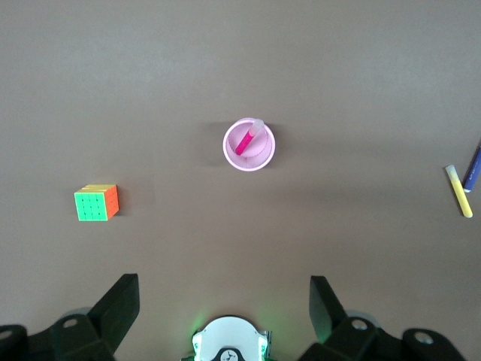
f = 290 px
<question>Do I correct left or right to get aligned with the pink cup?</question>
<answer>right</answer>
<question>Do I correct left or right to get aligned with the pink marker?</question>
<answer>right</answer>
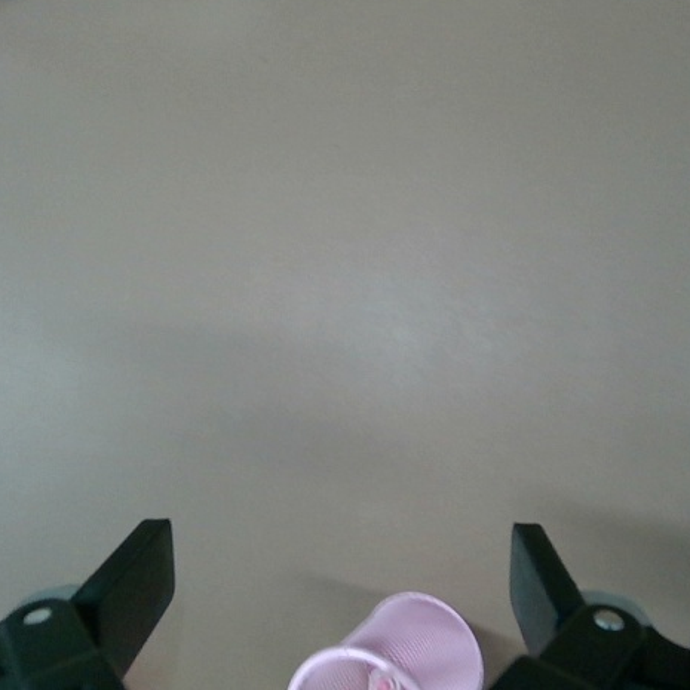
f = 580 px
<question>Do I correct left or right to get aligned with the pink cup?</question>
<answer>right</answer>
